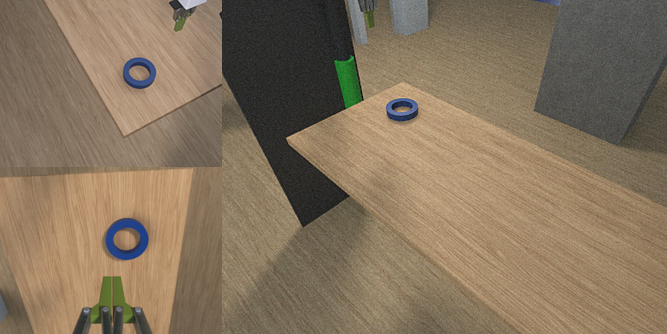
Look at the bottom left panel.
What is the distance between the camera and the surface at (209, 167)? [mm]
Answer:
1105 millimetres.
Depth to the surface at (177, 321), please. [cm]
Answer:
171.8 centimetres.
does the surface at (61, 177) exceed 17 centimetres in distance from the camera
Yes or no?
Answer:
Yes.
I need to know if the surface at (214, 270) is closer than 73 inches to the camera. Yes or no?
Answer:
Yes.
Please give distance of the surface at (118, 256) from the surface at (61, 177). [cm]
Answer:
24.6 centimetres.
